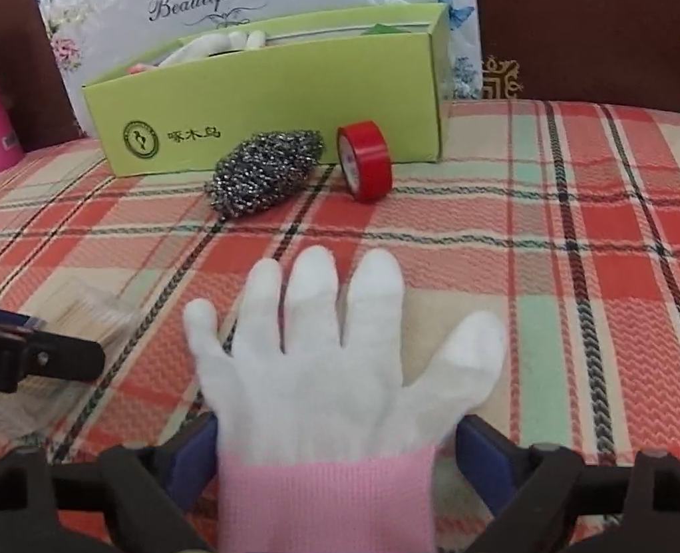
Operator: What depth would a depth sensor at the camera report for the point at (496, 224), in cm? Number only.
Robot: 25.6
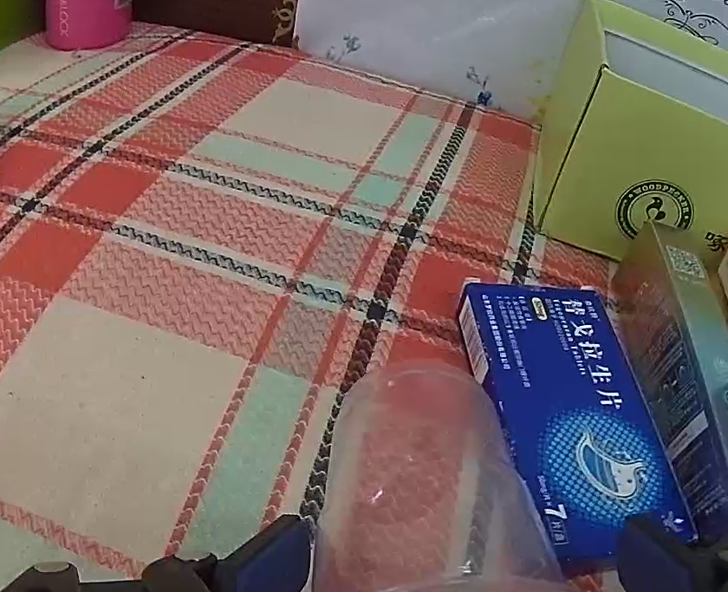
Operator: What depth would a depth sensor at the camera report for the point at (611, 19), in cm? Number only.
Robot: 35.1
